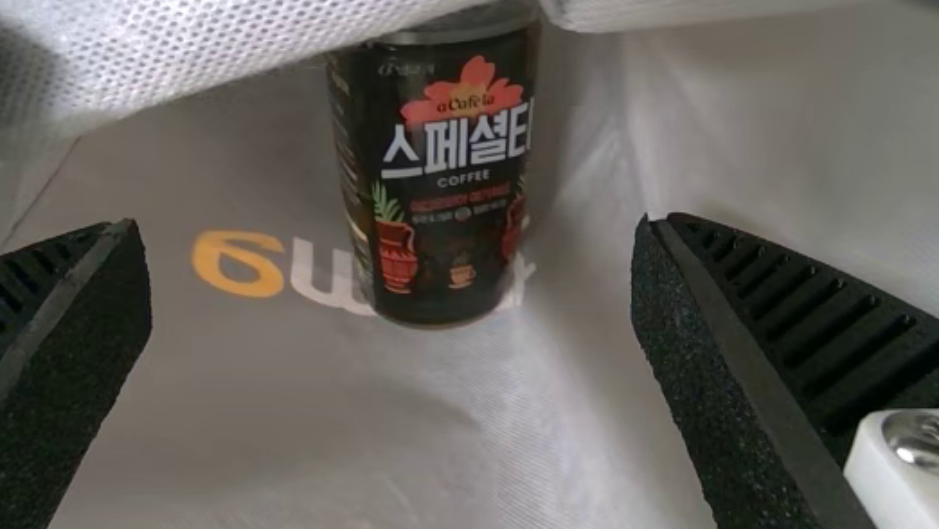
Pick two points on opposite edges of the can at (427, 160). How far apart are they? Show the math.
Actual size ≈ 6.5 cm
Endpoints: (339, 160), (526, 160)
Apparent size = 526 − 339 = 187 px
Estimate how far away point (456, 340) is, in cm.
28.5
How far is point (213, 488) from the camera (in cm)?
26.7
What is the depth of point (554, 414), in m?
0.26
